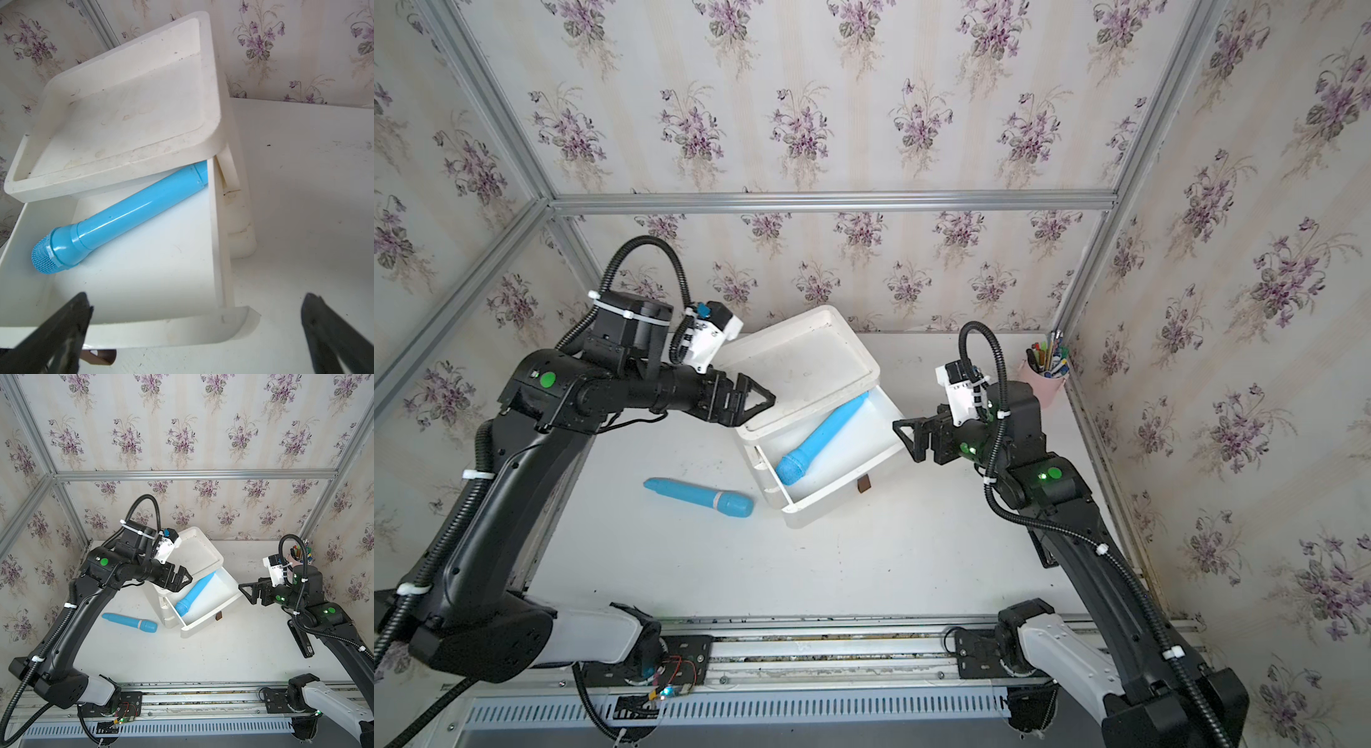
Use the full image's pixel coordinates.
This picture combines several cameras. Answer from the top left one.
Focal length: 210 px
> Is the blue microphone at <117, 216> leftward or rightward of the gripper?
Left
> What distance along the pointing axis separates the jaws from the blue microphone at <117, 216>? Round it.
0.14 meters
